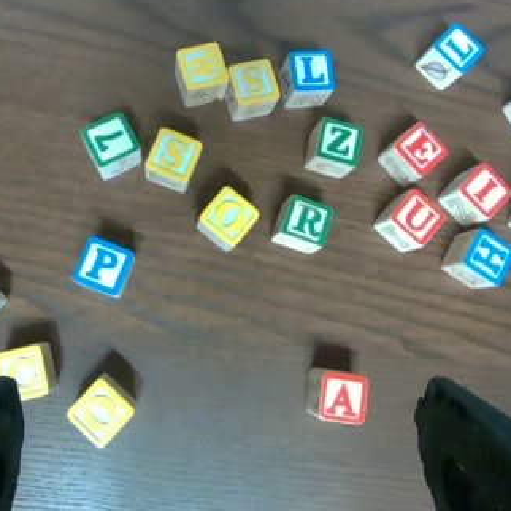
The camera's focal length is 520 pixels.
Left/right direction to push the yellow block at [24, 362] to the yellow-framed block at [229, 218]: right.
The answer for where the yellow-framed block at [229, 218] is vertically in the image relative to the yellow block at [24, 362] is up.
